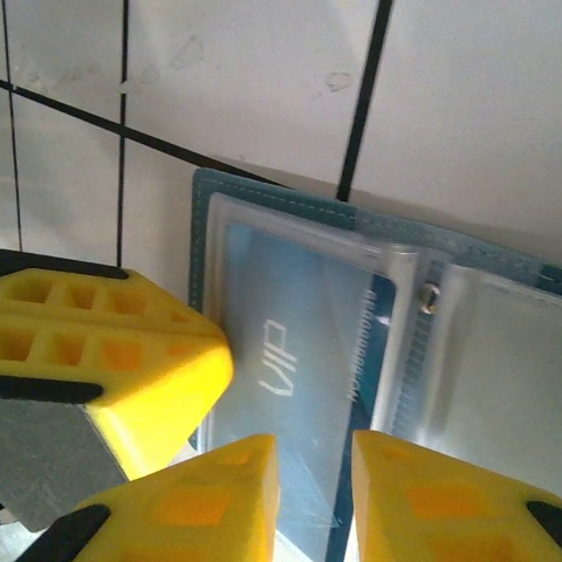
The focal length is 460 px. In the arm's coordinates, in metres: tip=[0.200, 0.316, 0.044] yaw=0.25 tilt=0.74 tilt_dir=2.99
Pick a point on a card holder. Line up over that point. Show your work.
Card holder: pixel (546, 389)
Spot straight below the gripper: (364, 421)
Gap right in the picture ≈ 0.035 m
Gap up in the picture ≈ 0.013 m
Picture right, in the arm's axes = (cos(yaw), sin(yaw)) = (cos(0.25), sin(0.25)) = (0.969, 0.247)
Picture up, in the arm's axes = (-sin(yaw), cos(yaw)) = (-0.247, 0.969)
Move = gap right · picture right + gap up · picture up = 0.035 · (0.969, 0.247) + 0.013 · (-0.247, 0.969) = (0.031, 0.021) m
Target = tip + move = (0.200, 0.316) + (0.031, 0.021) = (0.231, 0.337) m
Distance to move = √(0.031² + 0.021²) = 0.037 m
Already lined up (within 0.02 m)? 0.037 ≥ 0.02, so no
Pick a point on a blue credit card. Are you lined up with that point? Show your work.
Blue credit card: pixel (307, 316)
Spot straight below the gripper: (364, 421)
Gap right in the picture ≈ -0.016 m
Gap up in the picture ≈ 0.023 m
Picture right, in the arm's axes = (cos(yaw), sin(yaw)) = (cos(0.25), sin(0.25)) = (0.969, 0.247)
Picture up, in the arm's axes = (-sin(yaw), cos(yaw)) = (-0.247, 0.969)
Move = gap right · picture right + gap up · picture up = -0.016 · (0.969, 0.247) + 0.023 · (-0.247, 0.969) = (-0.021, 0.018) m
Target = tip + move = (0.200, 0.316) + (-0.021, 0.018) = (0.179, 0.334) m
Distance to move = √((-0.021)² + 0.018²) = 0.028 m
Lined up (within 0.02 m)? 0.028 ≥ 0.02, so no
